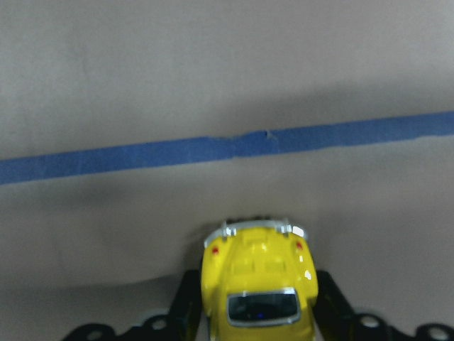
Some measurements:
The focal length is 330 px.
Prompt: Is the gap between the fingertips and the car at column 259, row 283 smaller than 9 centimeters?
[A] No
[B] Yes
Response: [B] Yes

